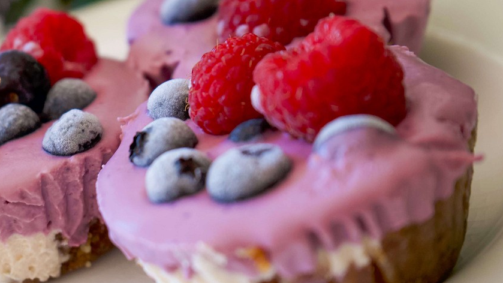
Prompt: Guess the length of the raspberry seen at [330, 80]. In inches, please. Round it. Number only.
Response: 1

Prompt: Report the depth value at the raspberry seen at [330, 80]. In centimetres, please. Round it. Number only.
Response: 20

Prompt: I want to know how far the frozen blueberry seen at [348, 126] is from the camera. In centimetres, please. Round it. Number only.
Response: 19

